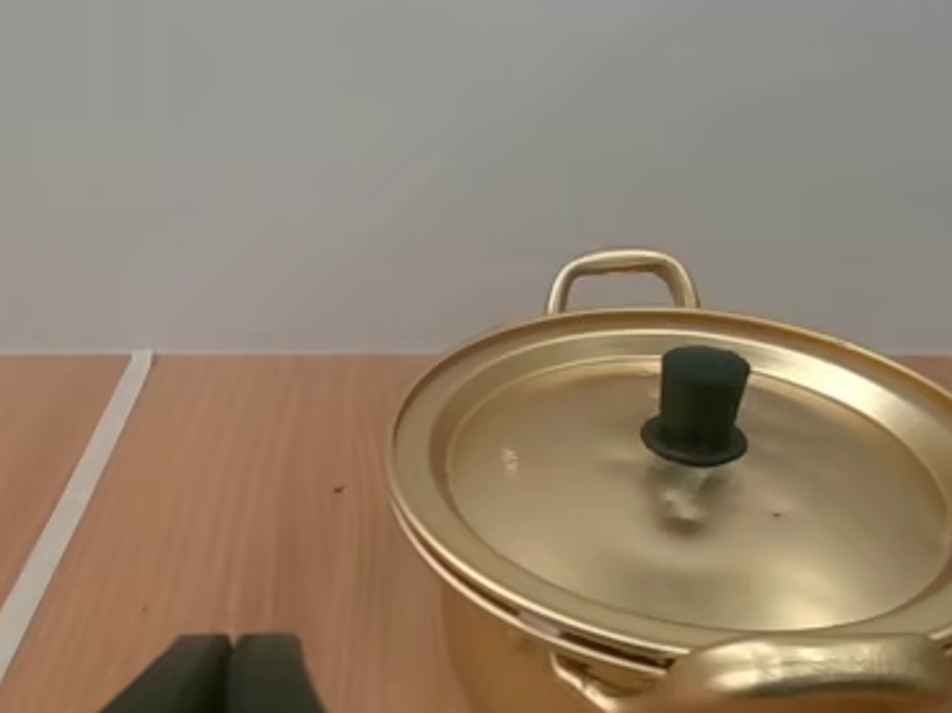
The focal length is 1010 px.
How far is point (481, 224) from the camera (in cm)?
46.0
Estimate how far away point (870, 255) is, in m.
0.45
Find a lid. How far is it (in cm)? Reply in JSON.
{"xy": [805, 488], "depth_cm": 26.3}
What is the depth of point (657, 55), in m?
0.41
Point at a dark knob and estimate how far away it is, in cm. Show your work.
Position in the image: (693, 429)
Edge pixels: (692, 465), (697, 346)
Size in pixels = sqrt((697 - 692)**2 + (465 - 346)**2) = 119 px
Actual size ~ 3.3 cm
Depth = focal length * actual size / size in pixels = 1010 * 3.3 / 119 = 28.0 cm
